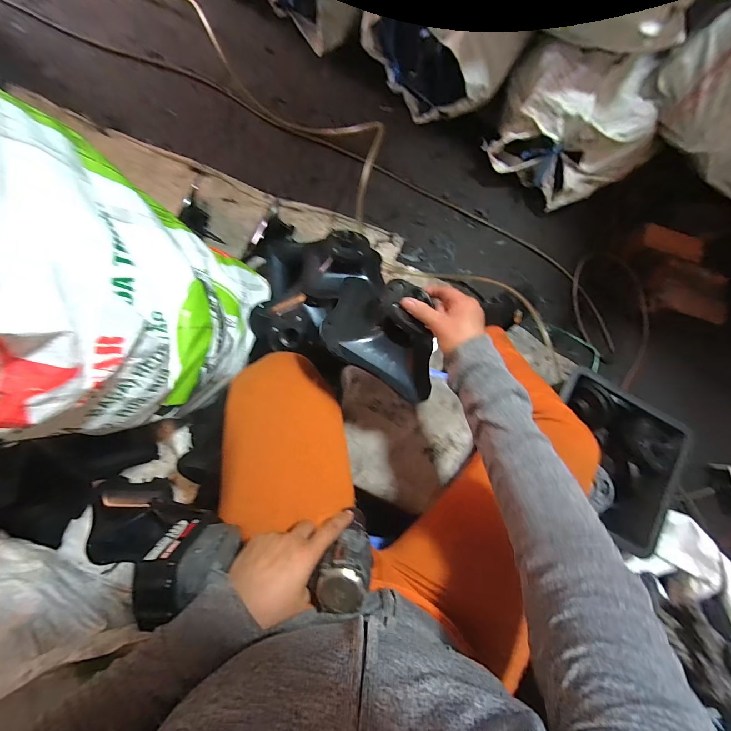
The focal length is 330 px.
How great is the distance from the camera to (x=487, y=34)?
30.16 inches

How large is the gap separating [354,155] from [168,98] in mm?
596

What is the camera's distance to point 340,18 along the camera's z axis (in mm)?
924

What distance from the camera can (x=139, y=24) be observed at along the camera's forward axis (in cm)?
100.6

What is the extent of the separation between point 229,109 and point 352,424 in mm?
1005

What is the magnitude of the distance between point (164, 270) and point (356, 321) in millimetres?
238

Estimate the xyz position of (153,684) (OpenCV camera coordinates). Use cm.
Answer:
(-17.6, 26.5, 27.3)

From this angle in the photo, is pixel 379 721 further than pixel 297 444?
No

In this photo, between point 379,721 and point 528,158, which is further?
point 528,158

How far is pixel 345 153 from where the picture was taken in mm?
906

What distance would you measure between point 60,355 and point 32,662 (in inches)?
23.96

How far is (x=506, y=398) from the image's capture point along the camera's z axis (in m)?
0.367

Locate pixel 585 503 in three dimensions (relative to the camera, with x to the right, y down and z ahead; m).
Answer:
(0.212, 0.133, 0.315)

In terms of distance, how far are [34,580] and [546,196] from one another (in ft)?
4.627

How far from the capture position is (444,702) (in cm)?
20.4

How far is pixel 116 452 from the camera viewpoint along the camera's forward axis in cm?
75.7

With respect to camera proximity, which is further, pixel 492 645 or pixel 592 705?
pixel 492 645

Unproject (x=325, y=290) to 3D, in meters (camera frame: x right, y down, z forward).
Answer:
(-0.083, -0.155, 0.681)

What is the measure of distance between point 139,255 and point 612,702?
20.19 inches

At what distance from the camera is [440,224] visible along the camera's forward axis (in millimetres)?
942

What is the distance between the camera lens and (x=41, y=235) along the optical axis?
23.3cm

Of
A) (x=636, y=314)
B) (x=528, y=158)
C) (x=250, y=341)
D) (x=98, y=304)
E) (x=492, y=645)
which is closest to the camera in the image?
(x=98, y=304)

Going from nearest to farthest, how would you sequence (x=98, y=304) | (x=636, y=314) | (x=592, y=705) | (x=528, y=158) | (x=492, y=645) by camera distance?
(x=592, y=705), (x=98, y=304), (x=492, y=645), (x=528, y=158), (x=636, y=314)
